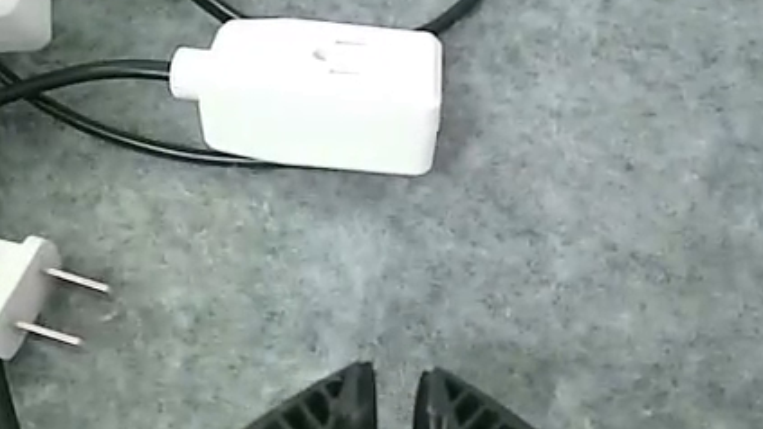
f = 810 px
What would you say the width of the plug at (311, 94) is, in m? Something like 0.03 m.
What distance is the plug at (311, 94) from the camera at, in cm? Looks like 17 cm.
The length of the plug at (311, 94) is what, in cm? It comes to about 6 cm.
